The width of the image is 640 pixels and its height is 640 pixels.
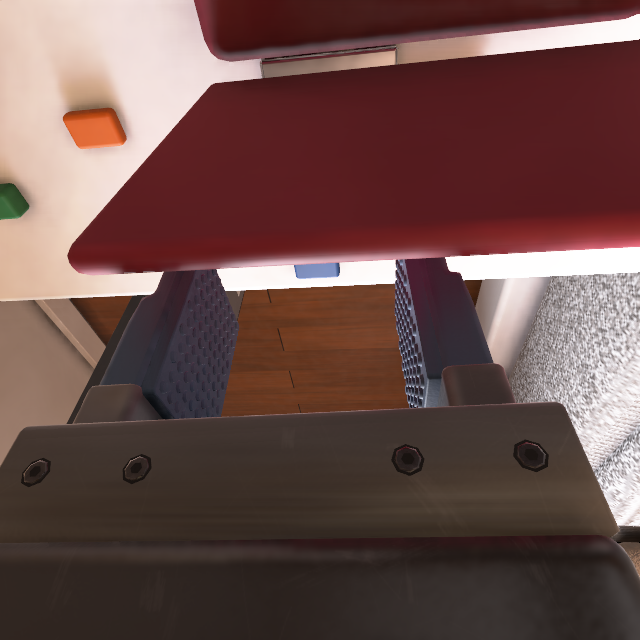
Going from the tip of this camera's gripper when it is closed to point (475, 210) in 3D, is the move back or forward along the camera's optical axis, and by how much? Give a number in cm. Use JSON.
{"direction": "back", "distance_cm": 5.2}

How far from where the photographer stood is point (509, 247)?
0.253 feet

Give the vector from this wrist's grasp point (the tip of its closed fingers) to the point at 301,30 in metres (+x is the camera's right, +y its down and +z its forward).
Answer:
(-0.004, -0.103, 0.031)

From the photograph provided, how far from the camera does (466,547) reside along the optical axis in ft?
0.170

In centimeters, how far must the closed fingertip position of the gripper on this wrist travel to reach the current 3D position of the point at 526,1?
13.6

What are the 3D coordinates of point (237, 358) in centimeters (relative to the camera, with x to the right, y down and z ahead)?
(-35.1, 16.4, 171.8)

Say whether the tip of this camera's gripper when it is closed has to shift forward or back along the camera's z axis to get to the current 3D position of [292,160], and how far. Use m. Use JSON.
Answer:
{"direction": "back", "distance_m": 0.025}

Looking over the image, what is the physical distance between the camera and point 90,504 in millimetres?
62

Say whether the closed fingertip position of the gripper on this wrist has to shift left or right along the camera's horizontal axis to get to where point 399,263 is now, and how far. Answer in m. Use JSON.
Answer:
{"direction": "right", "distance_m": 0.026}

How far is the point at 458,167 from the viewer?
93 mm

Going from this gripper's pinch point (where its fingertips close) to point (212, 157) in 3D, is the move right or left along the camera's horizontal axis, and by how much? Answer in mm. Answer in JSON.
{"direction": "left", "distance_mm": 26}

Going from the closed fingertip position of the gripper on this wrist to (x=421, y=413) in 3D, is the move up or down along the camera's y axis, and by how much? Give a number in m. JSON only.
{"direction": "down", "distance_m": 0.028}

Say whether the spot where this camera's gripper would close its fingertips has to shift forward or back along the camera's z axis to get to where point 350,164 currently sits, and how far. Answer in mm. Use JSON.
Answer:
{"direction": "back", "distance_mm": 31}

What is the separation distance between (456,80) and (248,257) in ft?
0.366

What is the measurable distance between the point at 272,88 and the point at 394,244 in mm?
115

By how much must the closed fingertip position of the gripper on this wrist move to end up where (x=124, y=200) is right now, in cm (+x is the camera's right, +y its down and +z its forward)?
(-4.4, -1.7, -3.2)

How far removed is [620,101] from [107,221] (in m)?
0.138

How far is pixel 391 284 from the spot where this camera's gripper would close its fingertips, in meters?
1.267

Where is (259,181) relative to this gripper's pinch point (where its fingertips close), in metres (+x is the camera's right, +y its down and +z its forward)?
(-0.011, -0.021, -0.032)

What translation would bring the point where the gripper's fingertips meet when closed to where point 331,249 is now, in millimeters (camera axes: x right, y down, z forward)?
(6, -2, -51)
